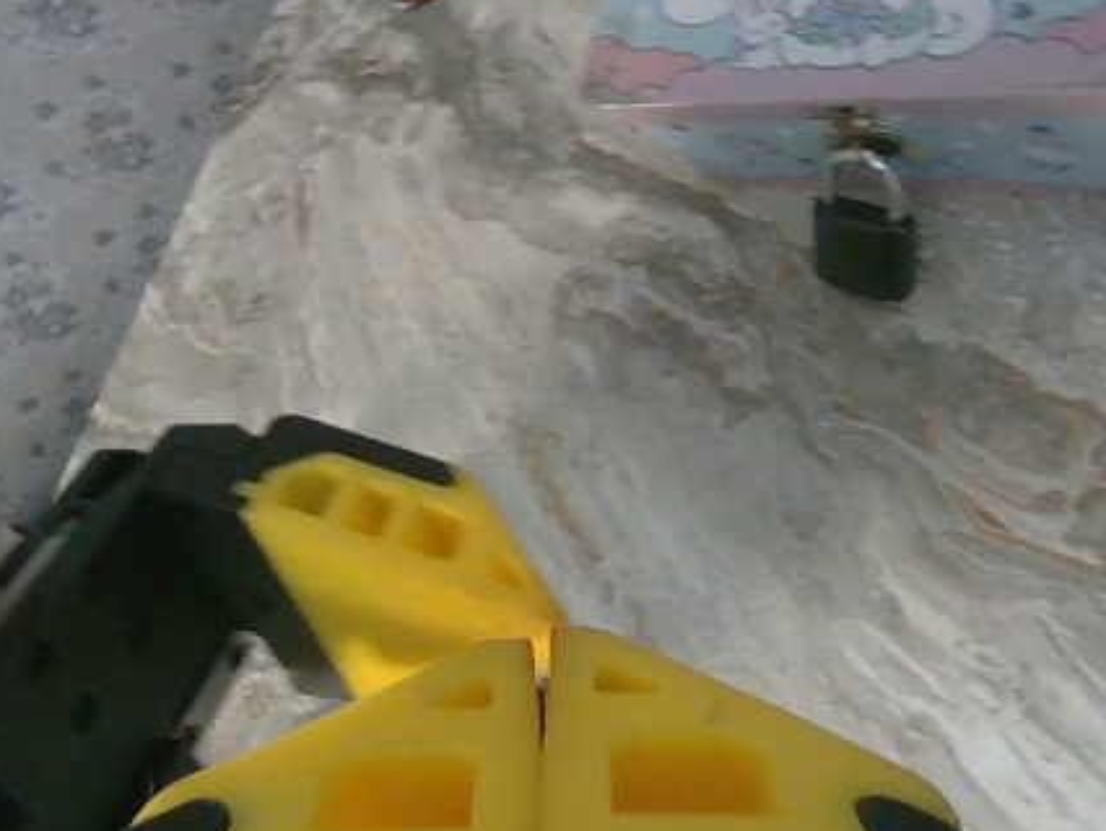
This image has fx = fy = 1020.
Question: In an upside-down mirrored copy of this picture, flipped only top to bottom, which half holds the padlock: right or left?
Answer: right

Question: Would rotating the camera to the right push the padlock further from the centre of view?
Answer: no

